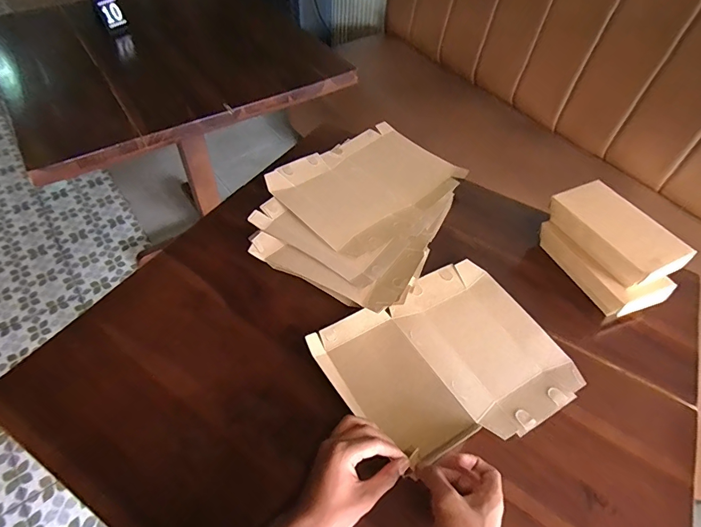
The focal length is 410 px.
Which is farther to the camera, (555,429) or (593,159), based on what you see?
(593,159)

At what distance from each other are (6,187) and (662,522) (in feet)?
7.679

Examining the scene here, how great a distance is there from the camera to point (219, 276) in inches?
24.46

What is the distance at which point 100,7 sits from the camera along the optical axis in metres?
1.051

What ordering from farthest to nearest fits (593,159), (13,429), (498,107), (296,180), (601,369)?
(498,107)
(593,159)
(296,180)
(601,369)
(13,429)

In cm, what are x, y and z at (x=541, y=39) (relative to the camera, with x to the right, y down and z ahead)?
(65.1, -76.1, 139.6)

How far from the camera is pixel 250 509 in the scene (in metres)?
0.456

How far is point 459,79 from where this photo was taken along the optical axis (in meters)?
1.664

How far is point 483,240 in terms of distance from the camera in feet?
2.513

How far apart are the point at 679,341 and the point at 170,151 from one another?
5.732ft

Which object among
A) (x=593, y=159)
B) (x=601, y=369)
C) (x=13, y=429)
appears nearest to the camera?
(x=13, y=429)

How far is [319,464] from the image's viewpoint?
42.1cm

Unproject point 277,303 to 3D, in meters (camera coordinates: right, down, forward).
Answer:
(-0.107, 0.059, 0.604)

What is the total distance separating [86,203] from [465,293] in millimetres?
1709

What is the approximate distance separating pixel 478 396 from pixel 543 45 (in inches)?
52.95

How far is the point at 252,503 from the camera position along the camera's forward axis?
1.508 feet

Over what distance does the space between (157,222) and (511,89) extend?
1483 millimetres

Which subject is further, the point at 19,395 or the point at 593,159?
the point at 593,159

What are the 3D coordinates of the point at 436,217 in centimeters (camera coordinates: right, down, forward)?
(15.4, -8.2, 73.5)

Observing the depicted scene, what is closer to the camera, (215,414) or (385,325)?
(215,414)

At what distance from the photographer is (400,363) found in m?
0.562

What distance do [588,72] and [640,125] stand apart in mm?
234

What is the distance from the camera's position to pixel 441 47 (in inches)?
65.34
